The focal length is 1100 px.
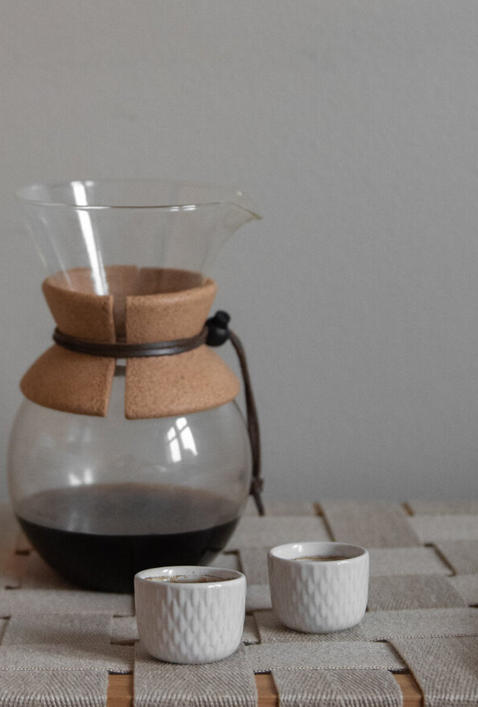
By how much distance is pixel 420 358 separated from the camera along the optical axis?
108cm

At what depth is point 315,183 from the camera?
1.04m

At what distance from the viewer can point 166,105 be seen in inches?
40.0

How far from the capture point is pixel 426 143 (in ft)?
3.43

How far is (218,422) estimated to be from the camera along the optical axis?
2.77 ft

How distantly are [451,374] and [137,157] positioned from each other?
37 centimetres

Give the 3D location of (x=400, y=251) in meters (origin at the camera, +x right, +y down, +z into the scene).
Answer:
(0.15, -0.10, 1.06)

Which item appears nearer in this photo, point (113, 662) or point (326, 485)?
point (113, 662)

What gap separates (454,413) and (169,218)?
0.41 metres

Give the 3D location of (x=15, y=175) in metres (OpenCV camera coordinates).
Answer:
(-0.21, -0.17, 1.02)

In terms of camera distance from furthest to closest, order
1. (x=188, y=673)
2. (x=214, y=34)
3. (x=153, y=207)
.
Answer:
(x=214, y=34) > (x=153, y=207) > (x=188, y=673)

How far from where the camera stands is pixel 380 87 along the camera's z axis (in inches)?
40.6

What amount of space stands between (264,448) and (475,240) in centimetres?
29

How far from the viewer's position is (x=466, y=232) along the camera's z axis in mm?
1066

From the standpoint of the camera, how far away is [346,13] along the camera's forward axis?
3.33ft

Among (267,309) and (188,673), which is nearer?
(188,673)

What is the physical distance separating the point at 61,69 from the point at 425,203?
37 cm

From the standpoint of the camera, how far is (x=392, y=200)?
3.45 ft

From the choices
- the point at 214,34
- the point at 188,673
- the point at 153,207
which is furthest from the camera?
the point at 214,34

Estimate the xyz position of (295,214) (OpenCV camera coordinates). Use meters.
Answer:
(0.05, -0.13, 1.04)

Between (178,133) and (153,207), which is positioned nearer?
(153,207)

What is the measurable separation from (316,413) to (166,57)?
37 cm

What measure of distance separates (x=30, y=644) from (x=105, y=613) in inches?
3.1
